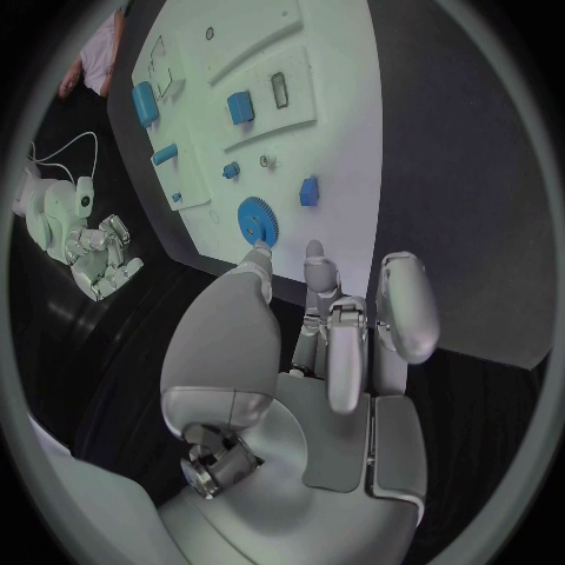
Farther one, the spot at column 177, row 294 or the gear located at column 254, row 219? the spot at column 177, row 294
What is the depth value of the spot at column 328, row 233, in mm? about 171 millimetres
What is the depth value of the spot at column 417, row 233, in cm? about 12.1 centimetres
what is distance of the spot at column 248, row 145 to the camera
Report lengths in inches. about 5.7 inches
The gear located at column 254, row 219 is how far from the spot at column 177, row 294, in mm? about 1080 millimetres
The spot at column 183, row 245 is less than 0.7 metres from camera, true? yep
